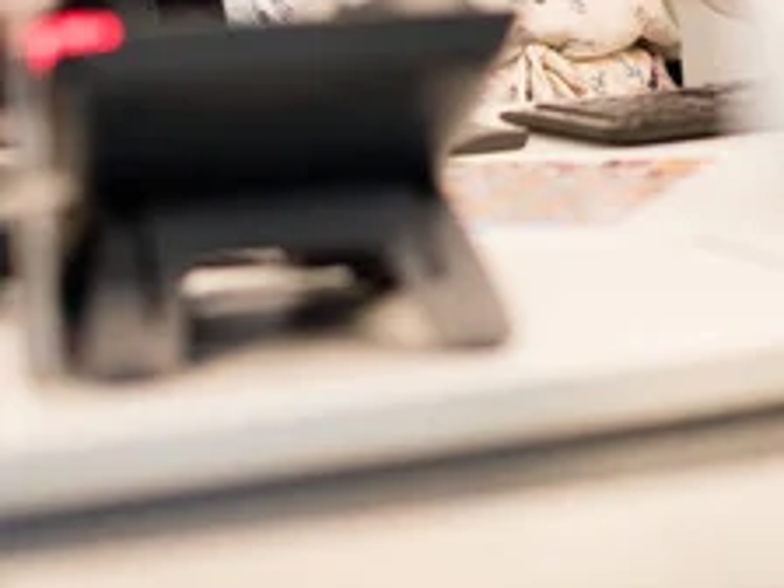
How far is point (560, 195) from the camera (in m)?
1.318
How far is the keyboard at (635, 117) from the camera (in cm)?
151.0
